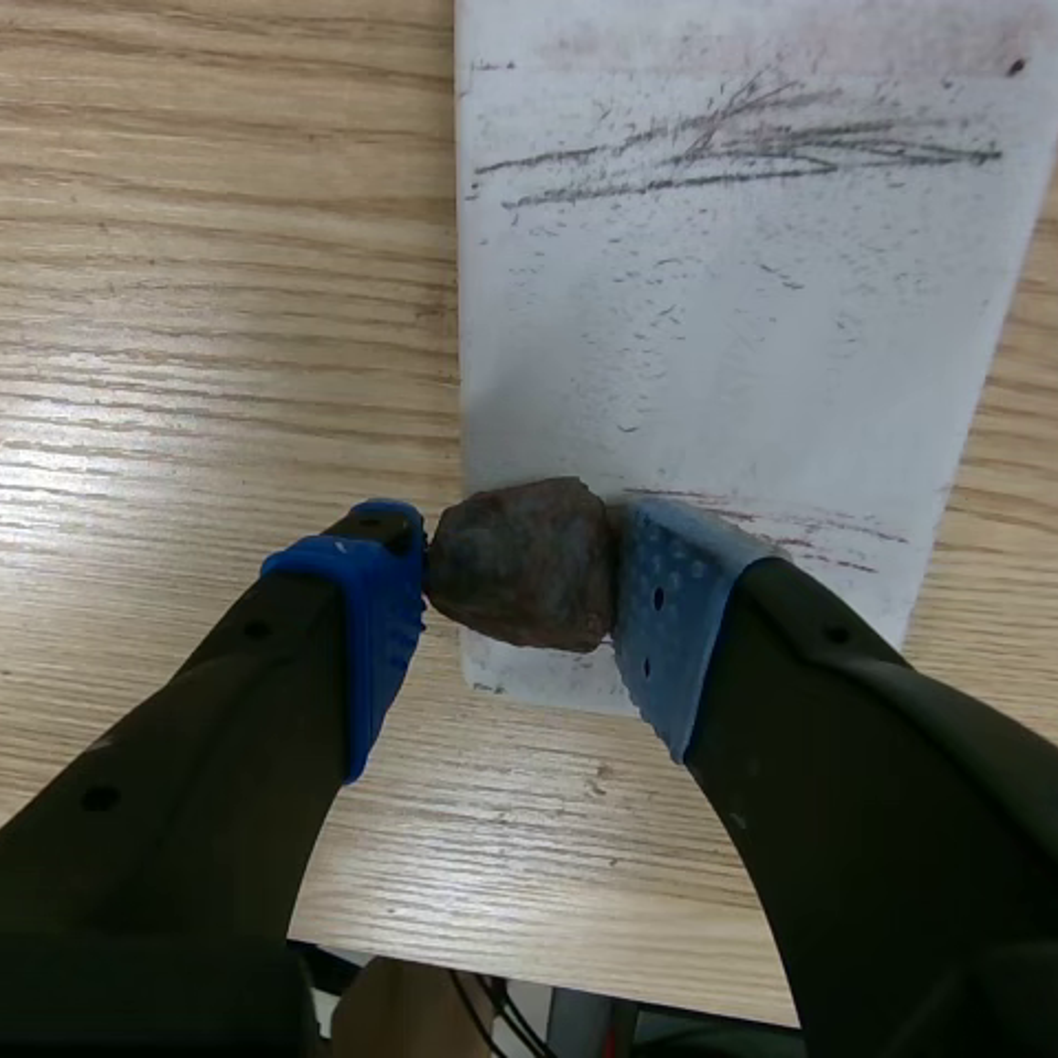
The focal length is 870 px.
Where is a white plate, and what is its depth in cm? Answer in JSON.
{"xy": [772, 309], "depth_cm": 9.7}
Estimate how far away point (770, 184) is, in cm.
9.1
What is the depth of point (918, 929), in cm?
8.0
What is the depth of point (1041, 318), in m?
0.10
